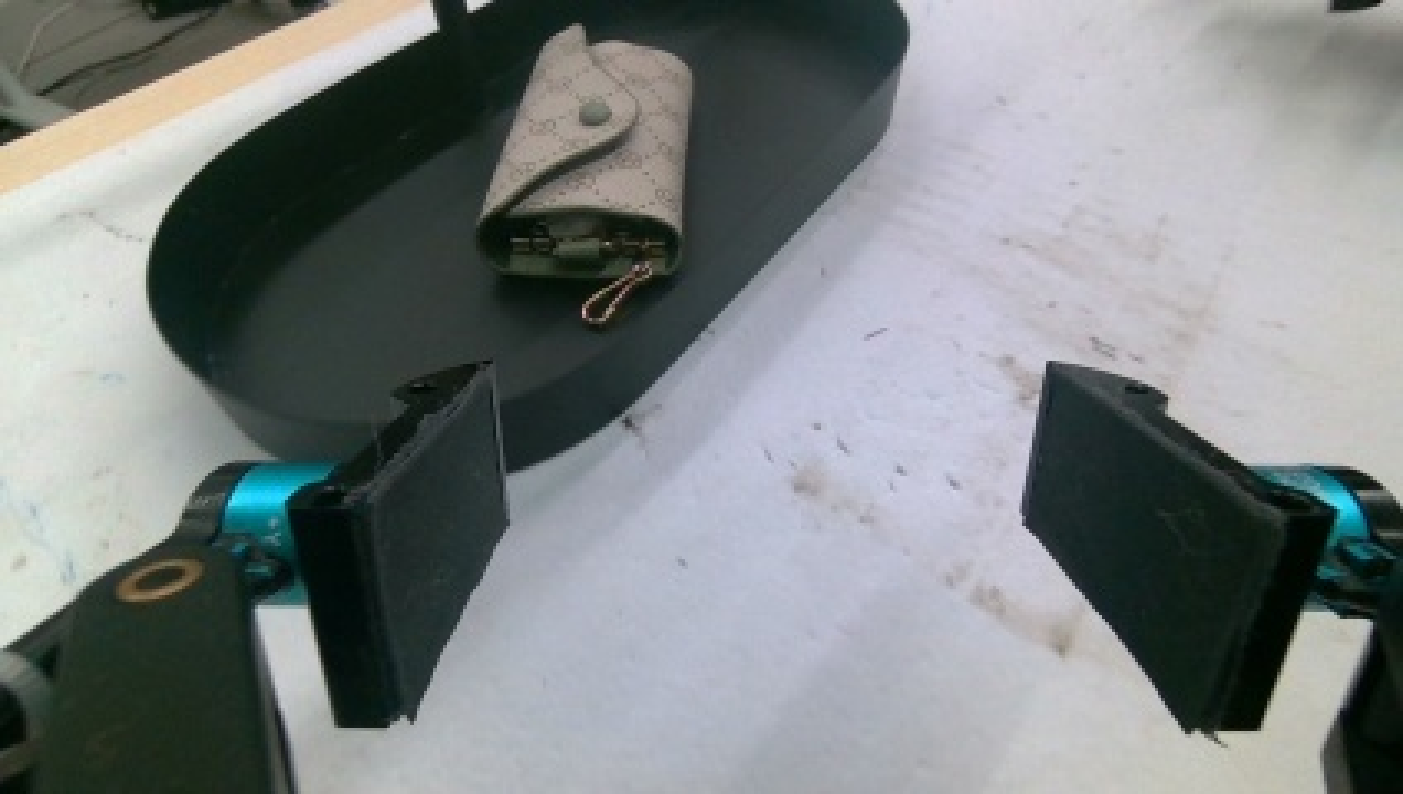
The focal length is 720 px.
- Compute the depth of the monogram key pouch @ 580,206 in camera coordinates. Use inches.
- From where the picture was taken, the monogram key pouch @ 580,206 is about 8.3 in away.
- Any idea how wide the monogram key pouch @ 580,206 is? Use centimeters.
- A gripper closing on the monogram key pouch @ 580,206 needs an opening of about 5.9 cm.
